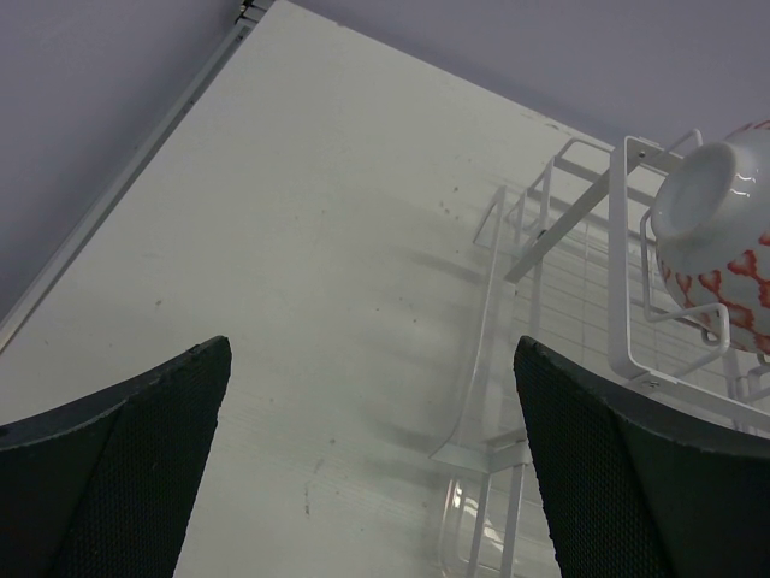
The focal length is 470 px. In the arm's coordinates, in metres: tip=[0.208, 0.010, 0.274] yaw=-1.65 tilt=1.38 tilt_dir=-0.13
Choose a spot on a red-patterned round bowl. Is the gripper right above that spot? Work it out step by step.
Red-patterned round bowl: at (710, 219)
Going straight down, the gripper lands at: (293, 488)
Offset right in the image ≈ 0.147 m
Offset up in the image ≈ 0.075 m
Image right, in the arm's axes = (cos(yaw), sin(yaw)) = (cos(-1.65), sin(-1.65)) = (-0.079, -0.997)
Image up, in the arm's axes = (-sin(yaw), cos(yaw)) = (0.997, -0.079)
Move = offset right × image right + offset up × image up = 0.147 × (-0.079, -0.997) + 0.075 × (0.997, -0.079) = (0.063, -0.152) m
New position = tip + move = (0.208, 0.010) + (0.063, -0.152) = (0.271, -0.142) m
Length of the move = √(0.063² + (-0.152)²) = 0.165 m
Lined up (within 0.02 m)? 0.165 ≥ 0.02, so no
